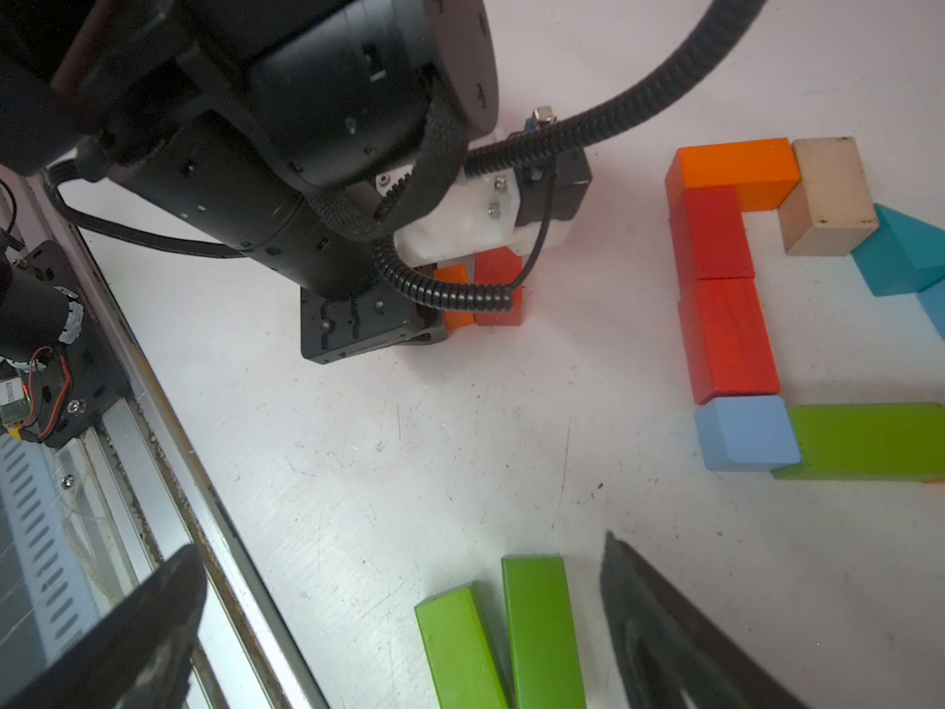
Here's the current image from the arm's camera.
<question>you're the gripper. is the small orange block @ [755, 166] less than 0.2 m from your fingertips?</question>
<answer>no</answer>
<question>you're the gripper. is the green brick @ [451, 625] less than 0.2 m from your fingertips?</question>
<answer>yes</answer>
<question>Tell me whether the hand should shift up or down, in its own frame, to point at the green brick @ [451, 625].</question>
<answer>down</answer>
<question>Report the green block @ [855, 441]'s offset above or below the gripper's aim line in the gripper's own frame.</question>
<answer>down 0.053 m</answer>
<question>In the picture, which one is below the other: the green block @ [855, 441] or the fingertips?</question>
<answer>the fingertips</answer>
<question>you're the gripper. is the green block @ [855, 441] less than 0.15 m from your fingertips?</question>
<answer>no</answer>
